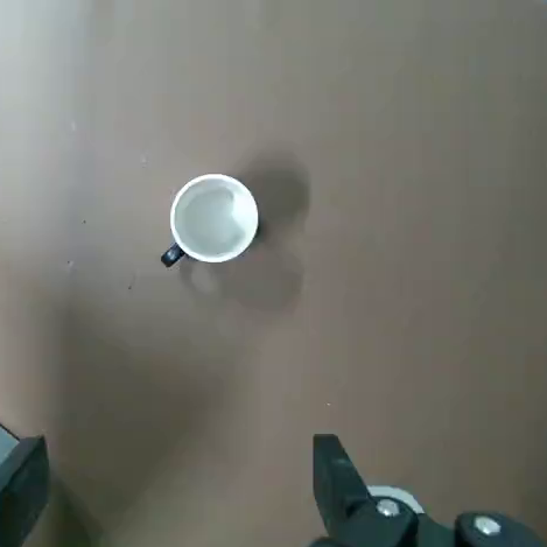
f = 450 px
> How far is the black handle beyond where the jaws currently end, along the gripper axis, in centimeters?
36.5
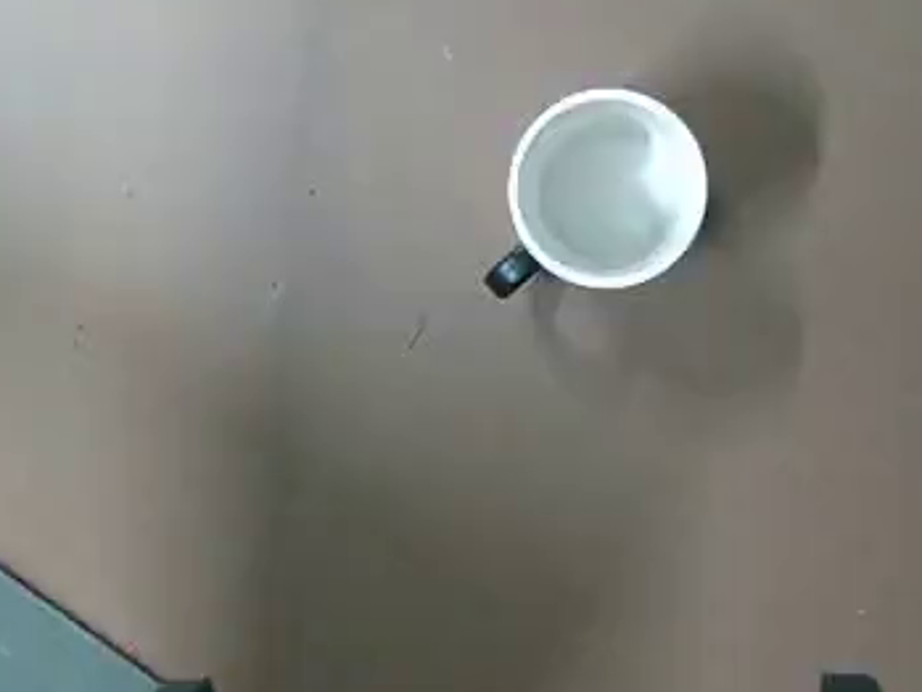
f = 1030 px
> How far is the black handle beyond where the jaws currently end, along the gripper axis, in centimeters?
36.5
